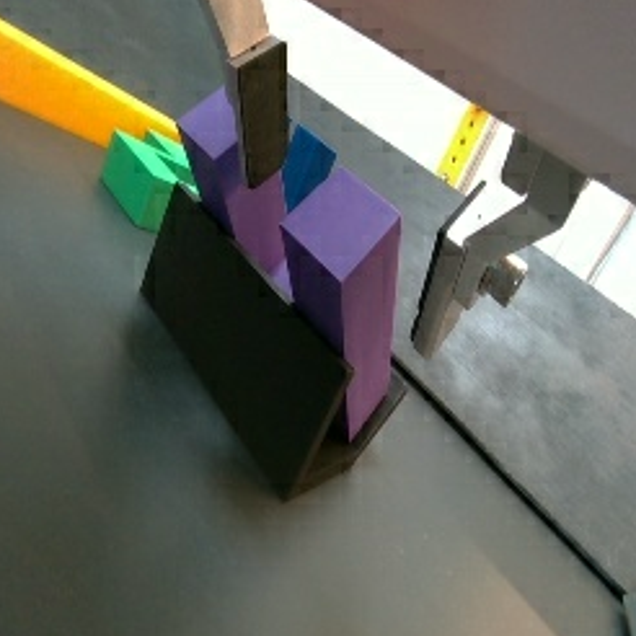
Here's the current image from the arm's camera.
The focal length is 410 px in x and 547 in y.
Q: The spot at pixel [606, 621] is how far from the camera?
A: Estimated at 24.7 cm.
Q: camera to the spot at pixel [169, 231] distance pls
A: About 20.2 cm from the camera.
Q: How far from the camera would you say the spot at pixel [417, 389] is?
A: Roughly 37.5 cm from the viewpoint.
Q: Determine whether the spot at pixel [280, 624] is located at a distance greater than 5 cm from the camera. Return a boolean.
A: True
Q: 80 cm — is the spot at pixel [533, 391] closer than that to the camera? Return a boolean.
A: True
